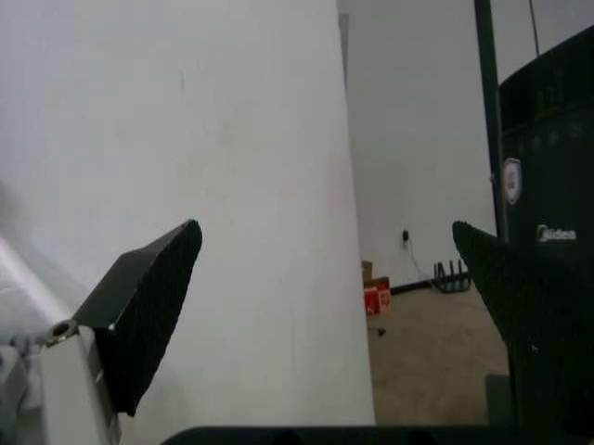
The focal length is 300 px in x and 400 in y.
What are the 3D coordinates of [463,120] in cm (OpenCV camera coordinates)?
(152.0, -70.7, 267.9)

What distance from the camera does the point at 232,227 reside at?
39.6 cm

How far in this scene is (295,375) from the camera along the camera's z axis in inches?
15.10

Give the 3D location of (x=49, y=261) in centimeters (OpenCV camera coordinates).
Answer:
(-28.1, 3.2, 34.2)

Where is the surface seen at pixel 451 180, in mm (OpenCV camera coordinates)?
(1390, -297, 2643)

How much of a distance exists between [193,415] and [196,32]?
1.195 feet

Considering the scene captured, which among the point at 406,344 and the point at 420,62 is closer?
the point at 406,344

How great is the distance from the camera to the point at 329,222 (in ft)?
1.36

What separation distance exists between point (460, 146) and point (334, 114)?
2692mm

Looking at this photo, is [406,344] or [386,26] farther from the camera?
[386,26]

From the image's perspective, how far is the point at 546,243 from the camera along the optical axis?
1.110ft

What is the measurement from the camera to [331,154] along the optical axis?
16.61 inches

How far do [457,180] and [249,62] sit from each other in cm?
270.6

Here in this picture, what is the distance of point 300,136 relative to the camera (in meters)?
0.41

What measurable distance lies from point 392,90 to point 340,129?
2.49m

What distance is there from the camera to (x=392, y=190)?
261.4 cm

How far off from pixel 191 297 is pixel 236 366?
0.289 ft

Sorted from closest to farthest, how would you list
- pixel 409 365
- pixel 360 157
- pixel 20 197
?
pixel 20 197, pixel 409 365, pixel 360 157

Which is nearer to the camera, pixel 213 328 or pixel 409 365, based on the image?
pixel 213 328

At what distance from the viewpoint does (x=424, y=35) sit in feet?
8.78

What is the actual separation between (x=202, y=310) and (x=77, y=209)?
17.2cm

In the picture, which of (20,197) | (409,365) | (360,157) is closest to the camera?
(20,197)

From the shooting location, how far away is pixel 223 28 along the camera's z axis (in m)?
0.40
